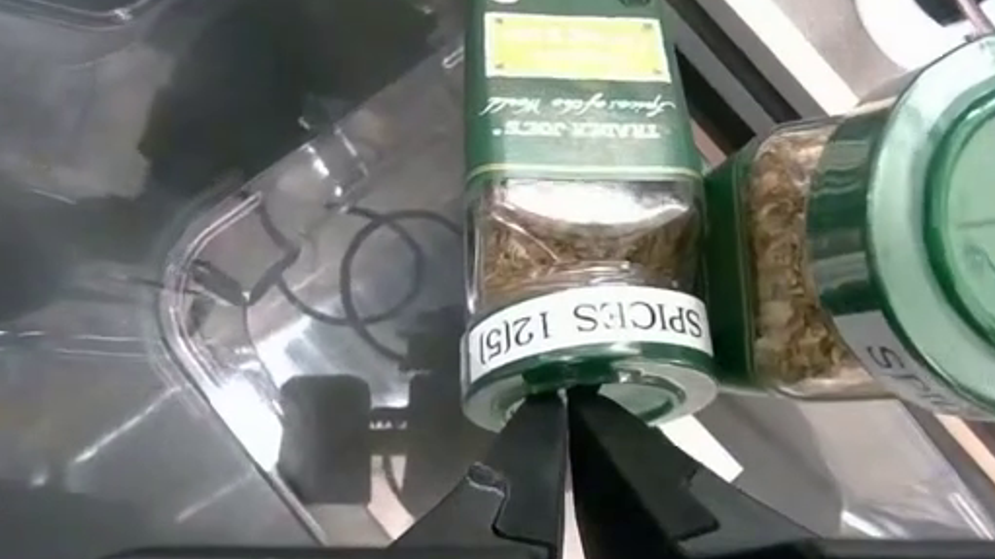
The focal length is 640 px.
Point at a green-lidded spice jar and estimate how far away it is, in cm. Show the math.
Position in the image: (585, 180)
Endpoints: (468, 195), (701, 195)
Apparent span = 701 - 468 = 233 px
True span ≈ 3.9 cm
Depth = focal length × true span / apparent span = 640 × 3.9 / 233 = 10.7 cm
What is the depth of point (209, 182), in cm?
17.9
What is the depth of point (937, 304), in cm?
7.7
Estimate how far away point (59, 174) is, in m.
0.177
